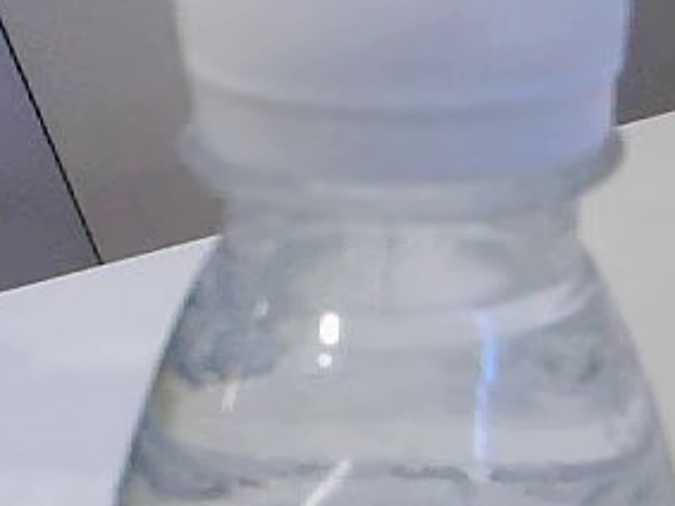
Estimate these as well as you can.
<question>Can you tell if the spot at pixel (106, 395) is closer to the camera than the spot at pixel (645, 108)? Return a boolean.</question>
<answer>true</answer>
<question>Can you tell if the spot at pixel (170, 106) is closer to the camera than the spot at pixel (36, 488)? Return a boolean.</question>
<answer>false</answer>
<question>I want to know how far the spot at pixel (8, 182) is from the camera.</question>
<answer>1.39 m</answer>
